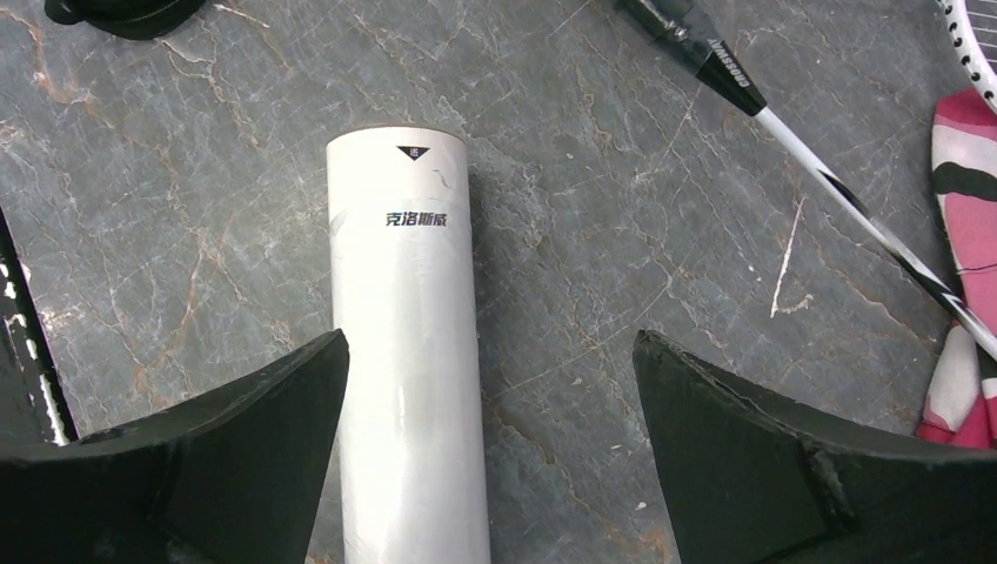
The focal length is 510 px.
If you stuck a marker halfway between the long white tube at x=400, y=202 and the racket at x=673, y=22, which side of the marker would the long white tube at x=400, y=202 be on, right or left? left
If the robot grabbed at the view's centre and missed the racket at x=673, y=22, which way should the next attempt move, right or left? right
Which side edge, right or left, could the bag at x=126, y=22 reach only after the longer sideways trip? right
